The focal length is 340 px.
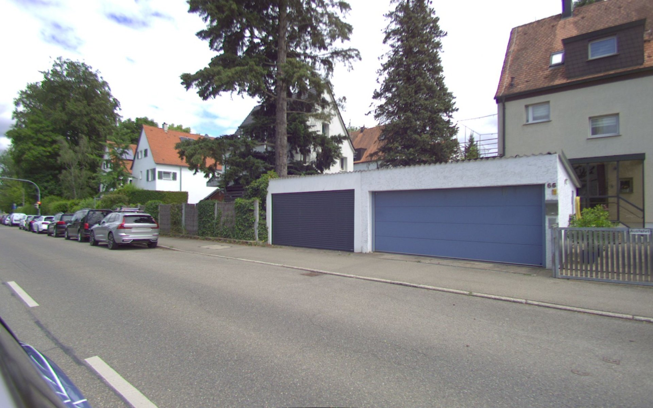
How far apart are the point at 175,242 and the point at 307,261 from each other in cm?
1103

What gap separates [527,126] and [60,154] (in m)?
60.0

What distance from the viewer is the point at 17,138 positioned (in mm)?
57899

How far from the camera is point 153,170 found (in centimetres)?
3893

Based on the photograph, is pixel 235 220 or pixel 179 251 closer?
pixel 179 251

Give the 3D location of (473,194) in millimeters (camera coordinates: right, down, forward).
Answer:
(4591, -229, 10273)

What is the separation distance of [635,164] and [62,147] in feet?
197

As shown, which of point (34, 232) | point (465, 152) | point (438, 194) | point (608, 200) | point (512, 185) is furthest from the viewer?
point (34, 232)

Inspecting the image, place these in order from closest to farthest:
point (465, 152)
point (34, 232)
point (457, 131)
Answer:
1. point (465, 152)
2. point (457, 131)
3. point (34, 232)

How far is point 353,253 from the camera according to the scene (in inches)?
503

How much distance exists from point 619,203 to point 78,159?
5956cm

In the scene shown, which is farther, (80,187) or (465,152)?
(80,187)

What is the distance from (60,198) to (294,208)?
52047 millimetres

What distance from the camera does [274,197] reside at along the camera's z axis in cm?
1574

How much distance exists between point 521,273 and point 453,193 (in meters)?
2.97

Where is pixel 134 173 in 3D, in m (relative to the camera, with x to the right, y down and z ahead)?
(-23.55, -3.62, 42.83)

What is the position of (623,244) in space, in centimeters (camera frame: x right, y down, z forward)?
(607, 83, 682)

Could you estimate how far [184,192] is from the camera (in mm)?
40885

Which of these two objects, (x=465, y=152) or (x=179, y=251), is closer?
(x=179, y=251)

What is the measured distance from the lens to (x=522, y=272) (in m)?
8.88

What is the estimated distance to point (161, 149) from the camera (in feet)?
134

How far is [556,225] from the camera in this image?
8.60 meters

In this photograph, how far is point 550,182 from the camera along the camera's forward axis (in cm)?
873
